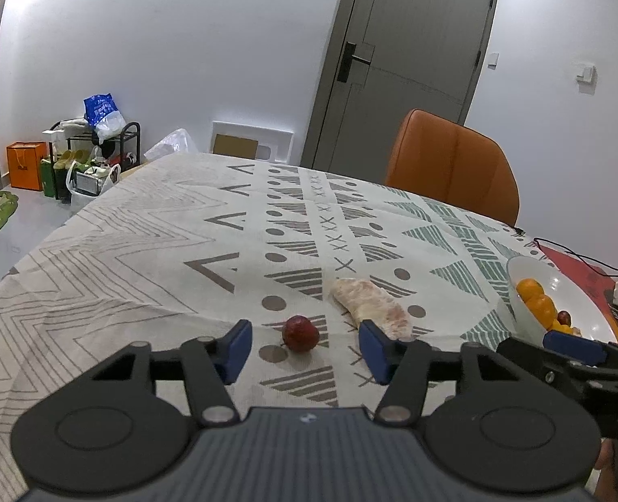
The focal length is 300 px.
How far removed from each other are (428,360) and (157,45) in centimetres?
189.1

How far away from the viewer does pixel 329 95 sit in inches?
58.25

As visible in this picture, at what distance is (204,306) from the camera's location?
0.675 ft

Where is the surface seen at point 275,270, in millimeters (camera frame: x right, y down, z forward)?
(-28, 16, 249)

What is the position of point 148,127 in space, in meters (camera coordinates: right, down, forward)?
(-0.957, -0.741, 1.505)

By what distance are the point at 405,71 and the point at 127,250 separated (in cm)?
168.4

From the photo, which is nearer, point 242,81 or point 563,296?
point 563,296

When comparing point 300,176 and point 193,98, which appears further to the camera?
point 193,98

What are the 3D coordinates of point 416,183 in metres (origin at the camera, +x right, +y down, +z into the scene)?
(0.268, -0.170, 0.710)

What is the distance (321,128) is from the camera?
158.3 centimetres

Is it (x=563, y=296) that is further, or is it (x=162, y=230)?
(x=563, y=296)

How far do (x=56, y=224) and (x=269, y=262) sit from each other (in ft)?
5.849

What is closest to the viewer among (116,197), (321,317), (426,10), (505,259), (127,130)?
(321,317)

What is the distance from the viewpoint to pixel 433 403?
0.171m

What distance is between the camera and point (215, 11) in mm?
1181

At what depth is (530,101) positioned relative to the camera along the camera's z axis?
97.6 centimetres

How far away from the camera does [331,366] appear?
0.623 ft

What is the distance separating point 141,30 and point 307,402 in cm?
194.4

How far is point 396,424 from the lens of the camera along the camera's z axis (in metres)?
0.056

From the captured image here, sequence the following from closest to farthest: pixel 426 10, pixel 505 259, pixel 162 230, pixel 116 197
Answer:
pixel 162 230
pixel 116 197
pixel 505 259
pixel 426 10

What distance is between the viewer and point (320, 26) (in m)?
1.264

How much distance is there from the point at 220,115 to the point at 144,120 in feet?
1.582

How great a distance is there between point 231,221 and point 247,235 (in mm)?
31
